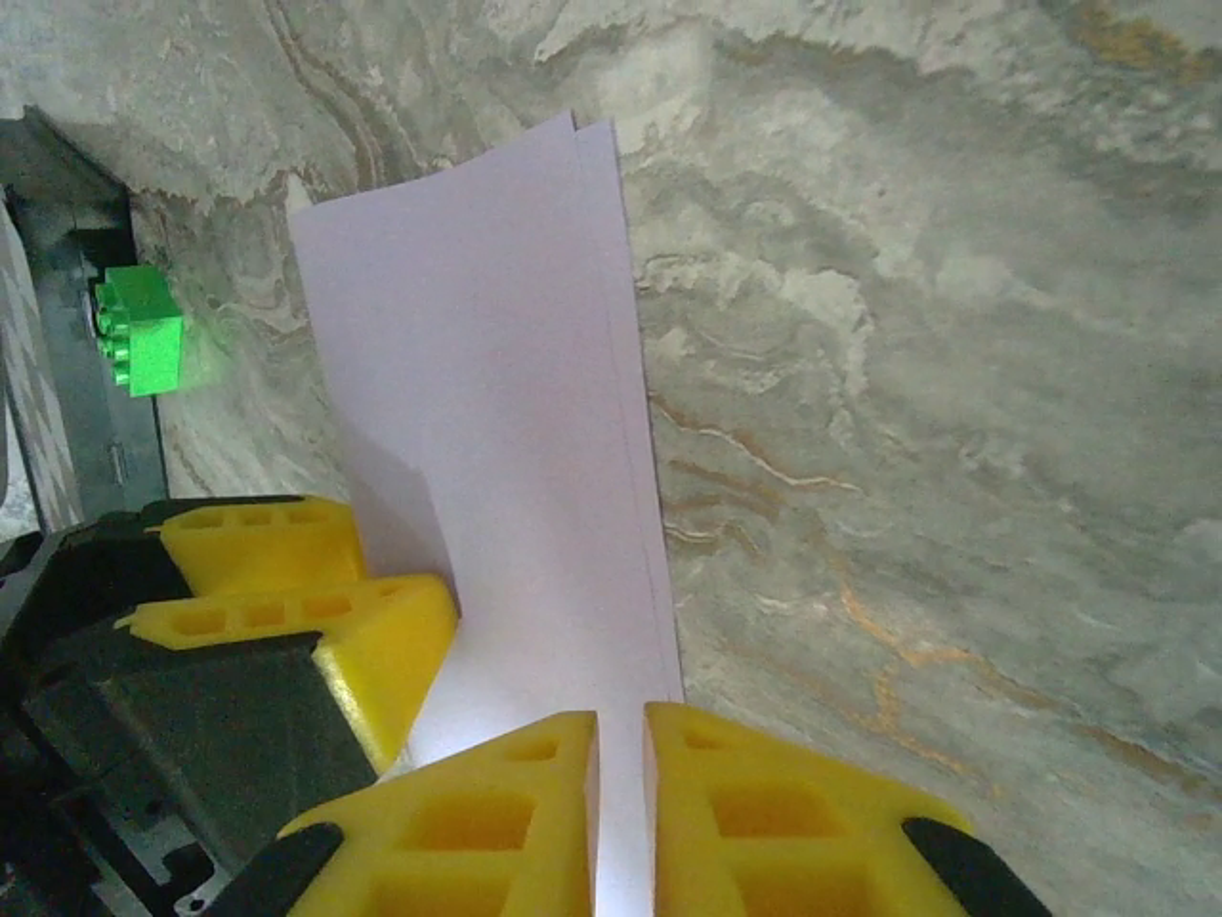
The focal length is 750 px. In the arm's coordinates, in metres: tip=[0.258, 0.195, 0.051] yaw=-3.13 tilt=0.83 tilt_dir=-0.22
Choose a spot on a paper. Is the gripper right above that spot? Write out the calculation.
Paper: at (472, 304)
Where the gripper would land: (793, 636)
Error right in the image: about -0.080 m
Error up in the image: about 0.049 m
Image right, in the arm's axes = (cos(yaw), sin(yaw)) = (cos(-3.13), sin(-3.13)) = (-1.000, -0.012)
Image up, in the arm's axes = (-sin(yaw), cos(yaw)) = (0.012, -1.000)
Move = error right * image right + error up * image up = -0.080 * (-1.000, -0.012) + 0.049 * (0.012, -1.000) = (0.081, -0.048) m
Goal = tip + move = (0.258, 0.195) + (0.081, -0.048) = (0.339, 0.147) m
Length of the move = sqrt(0.081^2 + (-0.048)^2) = 0.094 m
Lined up (within 0.02 m)? 0.094 >= 0.02, so no
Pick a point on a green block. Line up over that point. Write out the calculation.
Green block: at (138, 310)
Where the gripper would land: (793, 636)
Error right in the image: about -0.303 m
Error up in the image: about 0.042 m
Image right, in the arm's axes = (cos(yaw), sin(yaw)) = (cos(-3.13), sin(-3.13)) = (-1.000, -0.012)
Image up, in the arm's axes = (-sin(yaw), cos(yaw)) = (0.012, -1.000)
Move = error right * image right + error up * image up = -0.303 * (-1.000, -0.012) + 0.042 * (0.012, -1.000) = (0.304, -0.038) m
Goal = tip + move = (0.258, 0.195) + (0.304, -0.038) = (0.562, 0.157) m
Length of the move = sqrt(0.304^2 + (-0.038)^2) = 0.306 m
Lined up already (within 0.02 m)? 0.306 >= 0.02, so no
